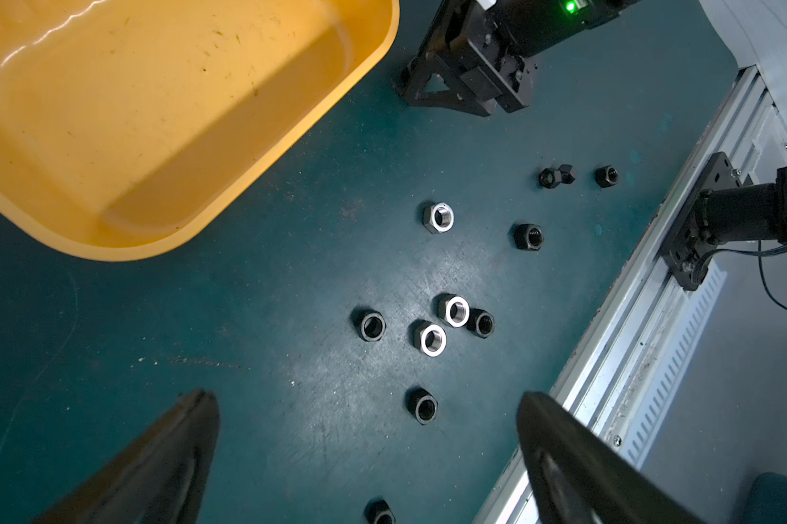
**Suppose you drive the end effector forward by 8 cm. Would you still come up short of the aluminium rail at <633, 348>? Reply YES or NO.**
YES

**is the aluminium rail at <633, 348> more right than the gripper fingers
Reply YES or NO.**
YES

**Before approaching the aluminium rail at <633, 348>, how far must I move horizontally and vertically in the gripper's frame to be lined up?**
30.0 cm to the right, then 18.9 cm down

